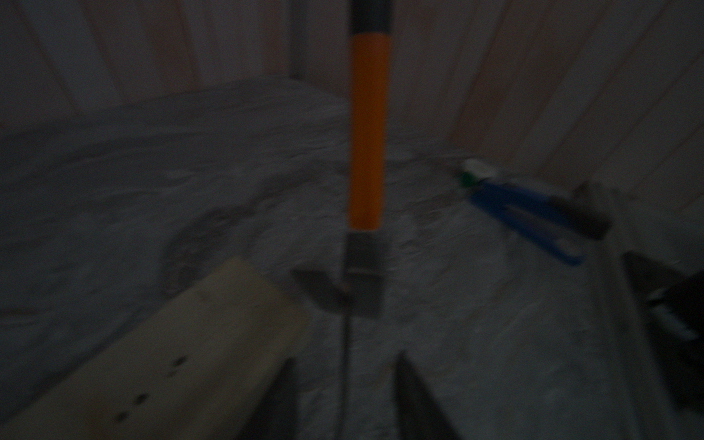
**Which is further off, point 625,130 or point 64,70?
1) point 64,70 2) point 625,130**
2) point 625,130

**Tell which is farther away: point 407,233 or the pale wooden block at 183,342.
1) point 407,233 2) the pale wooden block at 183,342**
1) point 407,233

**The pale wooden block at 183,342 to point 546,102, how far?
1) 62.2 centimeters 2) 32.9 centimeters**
1) 62.2 centimeters

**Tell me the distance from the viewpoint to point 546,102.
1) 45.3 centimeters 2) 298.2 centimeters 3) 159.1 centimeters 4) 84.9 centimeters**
1) 45.3 centimeters

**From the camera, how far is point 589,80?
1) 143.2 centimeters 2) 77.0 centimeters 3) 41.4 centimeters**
3) 41.4 centimeters

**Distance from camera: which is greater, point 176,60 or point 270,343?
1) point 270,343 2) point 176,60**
2) point 176,60

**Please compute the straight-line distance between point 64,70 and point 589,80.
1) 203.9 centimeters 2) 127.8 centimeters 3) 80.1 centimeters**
3) 80.1 centimeters

